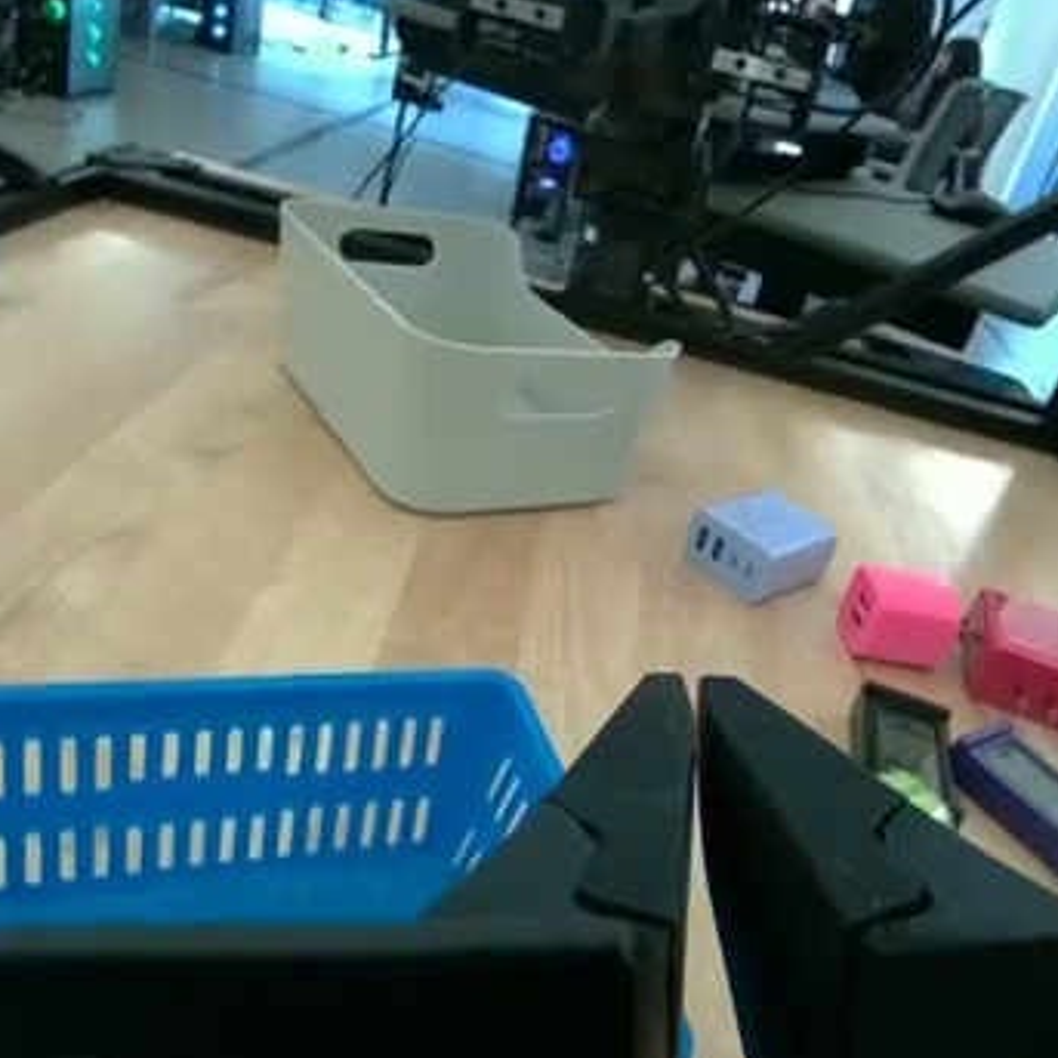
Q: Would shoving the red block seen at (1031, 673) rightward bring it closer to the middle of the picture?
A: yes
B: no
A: B: no
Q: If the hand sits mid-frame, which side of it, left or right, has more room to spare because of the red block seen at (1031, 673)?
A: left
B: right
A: A: left
